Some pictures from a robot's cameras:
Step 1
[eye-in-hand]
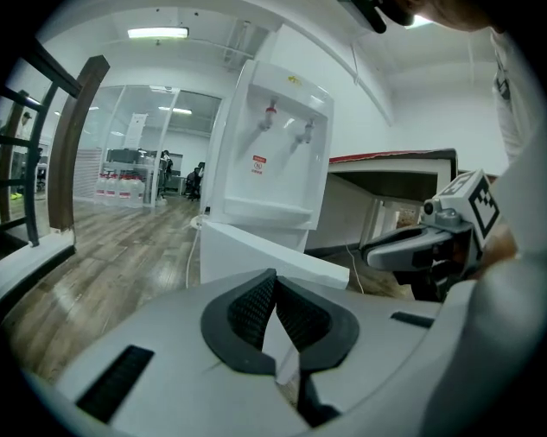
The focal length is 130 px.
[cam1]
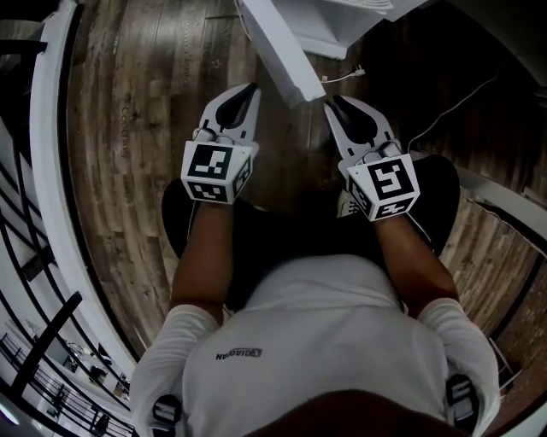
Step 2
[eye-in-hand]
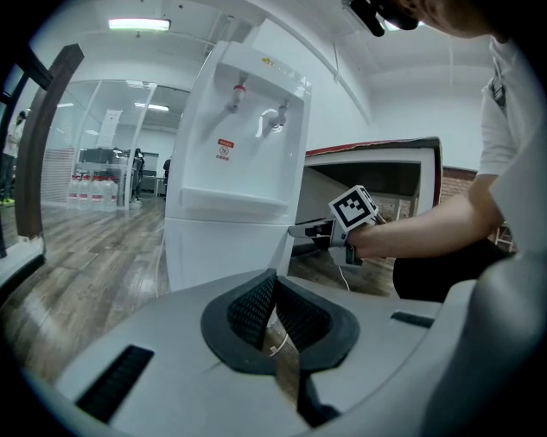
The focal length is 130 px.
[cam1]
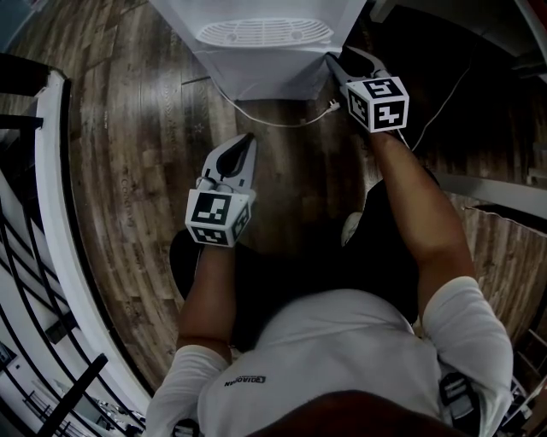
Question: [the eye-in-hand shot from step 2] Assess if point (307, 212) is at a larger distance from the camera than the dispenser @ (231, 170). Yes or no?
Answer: Yes

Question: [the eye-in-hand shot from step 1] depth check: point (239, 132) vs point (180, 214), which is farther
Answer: point (180, 214)

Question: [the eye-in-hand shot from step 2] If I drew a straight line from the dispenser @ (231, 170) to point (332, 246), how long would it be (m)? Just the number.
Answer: 0.27

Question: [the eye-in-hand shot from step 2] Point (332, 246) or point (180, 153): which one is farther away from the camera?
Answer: point (332, 246)

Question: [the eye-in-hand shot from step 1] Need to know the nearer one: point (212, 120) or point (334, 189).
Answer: point (334, 189)

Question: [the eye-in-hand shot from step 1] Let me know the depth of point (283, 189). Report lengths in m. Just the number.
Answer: 0.35

